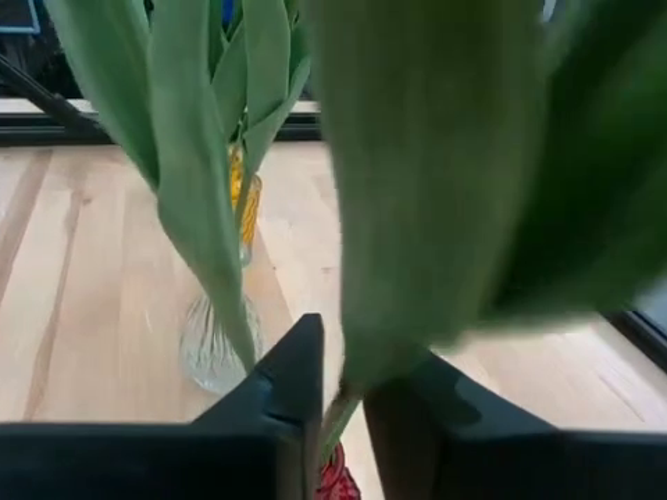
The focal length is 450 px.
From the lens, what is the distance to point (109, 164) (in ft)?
1.830

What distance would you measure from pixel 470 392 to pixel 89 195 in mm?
530

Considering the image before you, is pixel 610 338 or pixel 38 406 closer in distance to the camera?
pixel 38 406

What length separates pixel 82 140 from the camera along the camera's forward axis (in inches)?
23.28

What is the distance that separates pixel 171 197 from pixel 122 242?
39.2 centimetres

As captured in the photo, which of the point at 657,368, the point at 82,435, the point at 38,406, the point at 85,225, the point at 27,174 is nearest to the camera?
the point at 82,435

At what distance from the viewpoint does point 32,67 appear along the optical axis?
233.0 cm

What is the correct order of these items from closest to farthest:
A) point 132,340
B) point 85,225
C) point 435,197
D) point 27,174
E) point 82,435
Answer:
point 82,435
point 435,197
point 132,340
point 85,225
point 27,174

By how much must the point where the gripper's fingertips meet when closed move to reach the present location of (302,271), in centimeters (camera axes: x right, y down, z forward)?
(-3.4, 0.2, 33.1)

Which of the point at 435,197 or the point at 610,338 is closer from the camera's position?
the point at 435,197

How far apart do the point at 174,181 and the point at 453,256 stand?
5.6 centimetres

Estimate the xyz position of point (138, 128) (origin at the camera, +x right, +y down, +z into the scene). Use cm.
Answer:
(-4.0, -2.5, 8.9)

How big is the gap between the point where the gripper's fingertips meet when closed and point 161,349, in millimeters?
274

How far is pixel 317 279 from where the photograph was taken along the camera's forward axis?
17.10 inches

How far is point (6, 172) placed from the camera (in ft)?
1.670

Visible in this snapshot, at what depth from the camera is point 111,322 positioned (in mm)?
353

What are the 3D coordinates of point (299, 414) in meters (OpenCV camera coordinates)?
(-0.005, 0.022, 0.060)

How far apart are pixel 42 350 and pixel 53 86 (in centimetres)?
274.3

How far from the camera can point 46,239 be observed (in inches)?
16.64

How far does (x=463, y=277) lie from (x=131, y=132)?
7.0 centimetres

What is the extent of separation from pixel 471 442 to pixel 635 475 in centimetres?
1.9

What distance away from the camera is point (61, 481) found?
3.4cm

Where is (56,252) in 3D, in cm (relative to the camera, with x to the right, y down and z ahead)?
(-26.6, 0.2, 41.0)

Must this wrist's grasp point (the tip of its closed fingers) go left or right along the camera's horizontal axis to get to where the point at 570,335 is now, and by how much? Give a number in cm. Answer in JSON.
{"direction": "right", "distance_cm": 21.1}

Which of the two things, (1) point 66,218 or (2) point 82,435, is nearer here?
(2) point 82,435

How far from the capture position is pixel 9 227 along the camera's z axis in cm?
43.0

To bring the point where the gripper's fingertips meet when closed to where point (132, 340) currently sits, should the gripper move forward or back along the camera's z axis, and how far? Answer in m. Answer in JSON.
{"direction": "forward", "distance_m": 0.232}
